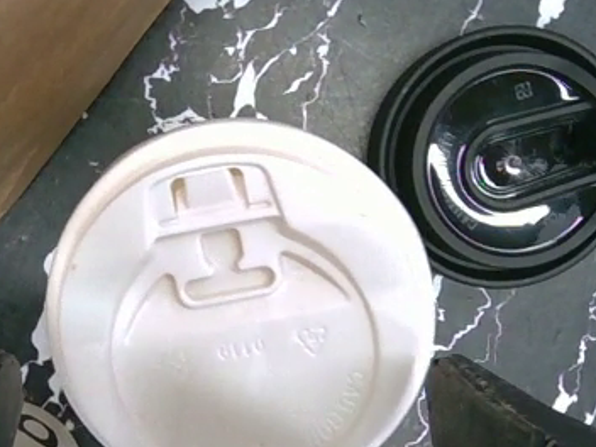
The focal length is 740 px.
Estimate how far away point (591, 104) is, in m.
0.233
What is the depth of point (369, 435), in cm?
17.0
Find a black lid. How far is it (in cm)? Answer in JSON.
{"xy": [502, 134], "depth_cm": 24.0}
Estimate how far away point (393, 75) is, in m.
0.263
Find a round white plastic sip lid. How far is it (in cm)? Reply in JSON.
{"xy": [242, 295], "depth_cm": 15.8}
